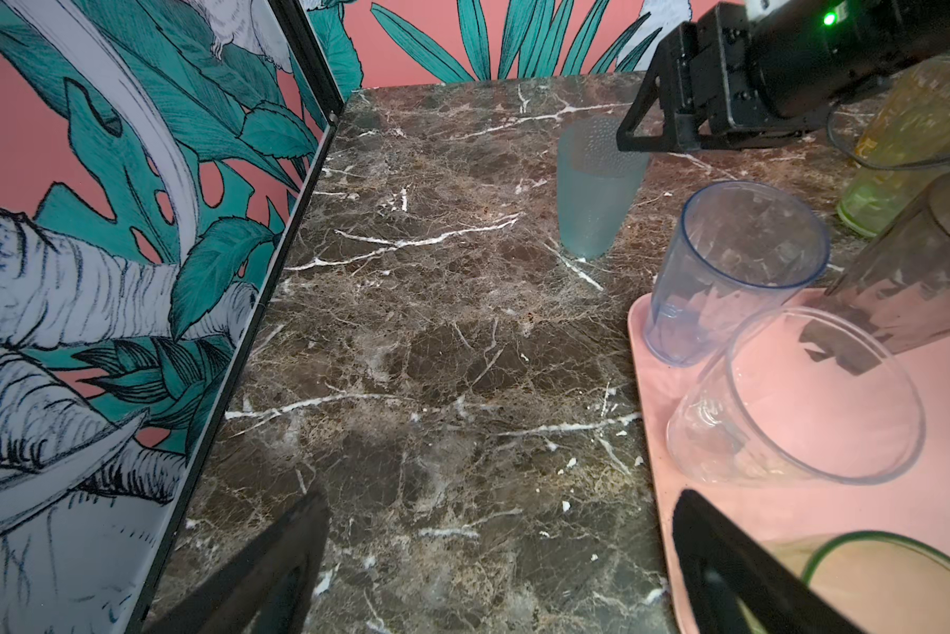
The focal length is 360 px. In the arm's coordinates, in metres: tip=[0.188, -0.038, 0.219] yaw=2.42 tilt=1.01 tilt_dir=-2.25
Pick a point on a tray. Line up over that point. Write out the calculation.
Tray: at (916, 500)
Where the gripper would land: (510, 530)
Offset right in the picture ≈ 0.300 m
Offset up in the picture ≈ 0.016 m
Picture right, in the arm's axes = (cos(yaw), sin(yaw)) = (cos(2.42), sin(2.42)) = (-0.751, 0.661)
Picture up, in the arm's axes = (-sin(yaw), cos(yaw)) = (-0.661, -0.751)
Move = offset right * picture right + offset up * picture up = 0.300 * (-0.751, 0.661) + 0.016 * (-0.661, -0.751) = (-0.236, 0.186) m
Target = tip + move = (0.188, -0.038) + (-0.236, 0.186) = (-0.048, 0.148) m
Length of the move = sqrt((-0.236)^2 + 0.186^2) = 0.300 m
Already lined up (within 0.02 m)? 0.300 >= 0.02, so no
